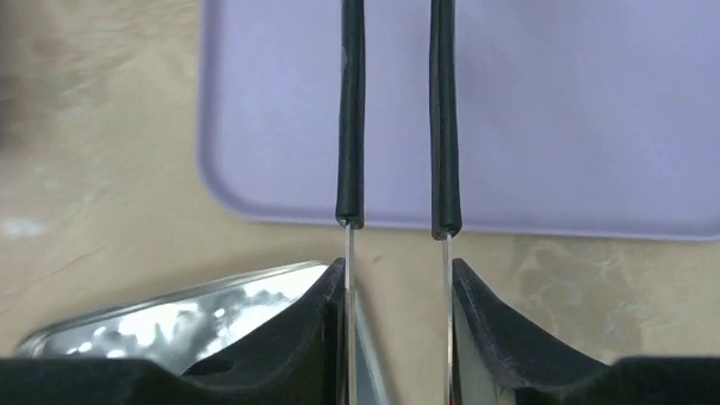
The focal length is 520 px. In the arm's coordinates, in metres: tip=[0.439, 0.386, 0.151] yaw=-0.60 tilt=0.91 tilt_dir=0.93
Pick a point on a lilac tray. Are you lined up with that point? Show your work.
Lilac tray: pixel (615, 38)
Where the gripper would land, going straight down: (389, 244)
Gap right in the image: about 0.125 m
Gap up in the image: about 0.113 m
Image right, in the arm's axes = (cos(yaw), sin(yaw)) = (cos(-0.60), sin(-0.60)) = (0.825, -0.565)
Image up, in the arm's axes = (-sin(yaw), cos(yaw)) = (0.565, 0.825)
Move = gap right * image right + gap up * image up = 0.125 * (0.825, -0.565) + 0.113 * (0.565, 0.825) = (0.167, 0.023) m
New position = tip + move = (0.439, 0.386) + (0.167, 0.023) = (0.606, 0.409) m
Distance to move = sqrt(0.167^2 + 0.023^2) = 0.169 m
Lined up (within 0.02 m)? 0.169 >= 0.02, so no
